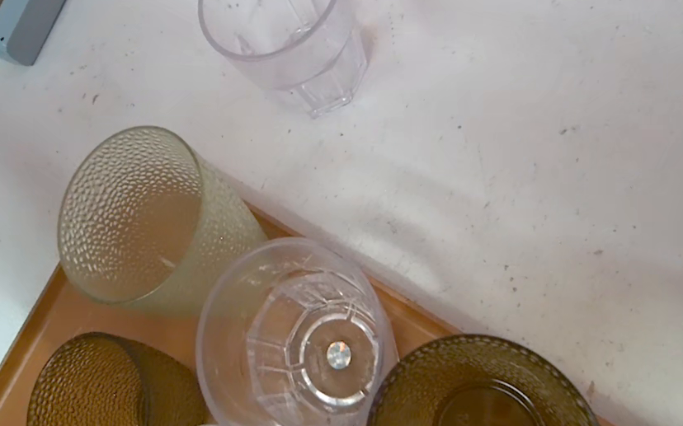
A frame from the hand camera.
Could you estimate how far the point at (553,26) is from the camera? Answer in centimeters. 33 centimeters
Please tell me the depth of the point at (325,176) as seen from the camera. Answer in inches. 14 inches
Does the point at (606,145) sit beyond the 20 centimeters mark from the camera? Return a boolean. true
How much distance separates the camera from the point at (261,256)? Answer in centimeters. 25 centimeters
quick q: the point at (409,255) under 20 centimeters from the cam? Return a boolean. false
